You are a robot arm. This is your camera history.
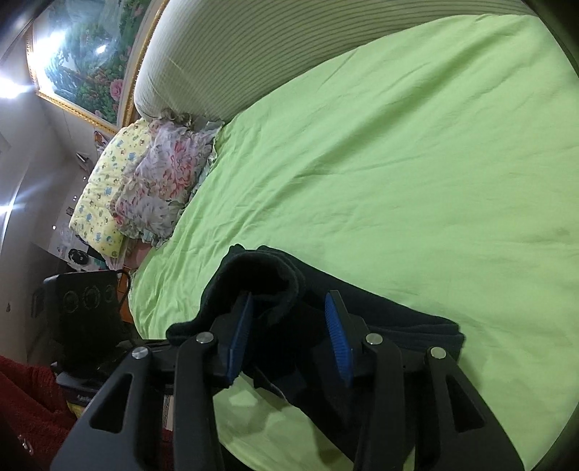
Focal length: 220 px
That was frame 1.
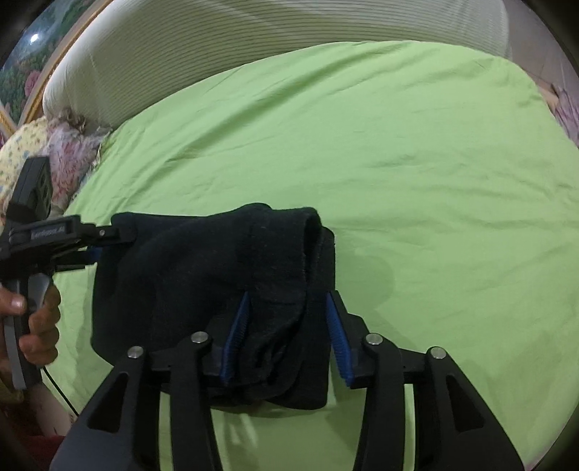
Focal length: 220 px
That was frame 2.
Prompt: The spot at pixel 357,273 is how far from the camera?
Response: 168 mm

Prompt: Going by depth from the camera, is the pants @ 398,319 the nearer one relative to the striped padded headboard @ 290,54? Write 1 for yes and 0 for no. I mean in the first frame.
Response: 1

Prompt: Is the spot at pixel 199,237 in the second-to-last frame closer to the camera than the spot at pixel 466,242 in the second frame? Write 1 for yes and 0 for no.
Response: 0

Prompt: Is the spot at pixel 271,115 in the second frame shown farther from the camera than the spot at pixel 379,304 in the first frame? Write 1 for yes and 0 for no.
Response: 1

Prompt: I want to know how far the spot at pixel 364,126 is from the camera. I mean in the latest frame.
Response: 228 mm

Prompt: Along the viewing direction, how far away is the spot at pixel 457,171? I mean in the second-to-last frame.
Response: 148 mm

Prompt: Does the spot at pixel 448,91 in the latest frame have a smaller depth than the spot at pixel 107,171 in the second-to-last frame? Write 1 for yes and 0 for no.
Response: 1

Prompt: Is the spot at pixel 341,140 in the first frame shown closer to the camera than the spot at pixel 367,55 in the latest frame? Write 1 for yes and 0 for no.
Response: 1

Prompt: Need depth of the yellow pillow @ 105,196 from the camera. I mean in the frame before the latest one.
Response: 564 mm

